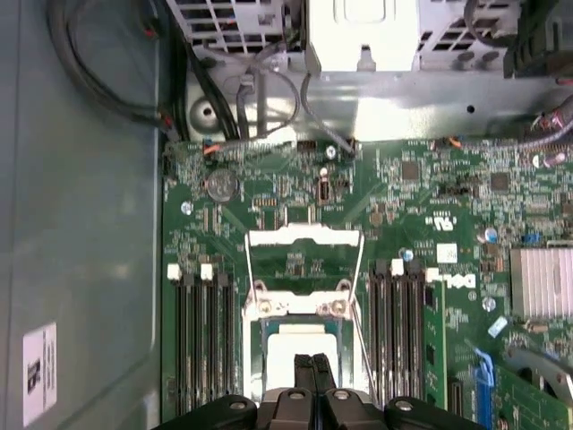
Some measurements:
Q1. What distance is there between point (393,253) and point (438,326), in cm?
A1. 5.1 centimetres.

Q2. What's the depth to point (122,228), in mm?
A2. 184 millimetres.

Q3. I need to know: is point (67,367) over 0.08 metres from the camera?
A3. Yes.

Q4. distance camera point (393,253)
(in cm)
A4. 22.8 centimetres.

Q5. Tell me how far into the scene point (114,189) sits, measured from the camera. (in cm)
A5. 17.6 centimetres.

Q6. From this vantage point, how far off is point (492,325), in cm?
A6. 22.5 centimetres.

